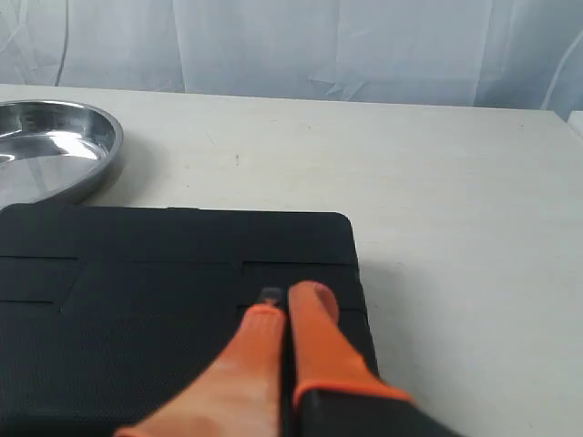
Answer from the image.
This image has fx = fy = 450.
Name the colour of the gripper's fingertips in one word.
Orange
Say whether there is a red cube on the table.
No, there is no red cube.
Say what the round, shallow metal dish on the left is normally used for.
It is normally used for holding food or other small items.
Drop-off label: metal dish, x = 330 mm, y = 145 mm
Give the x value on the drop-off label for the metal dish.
330 mm
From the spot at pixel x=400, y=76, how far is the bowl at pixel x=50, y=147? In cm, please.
53.3 cm
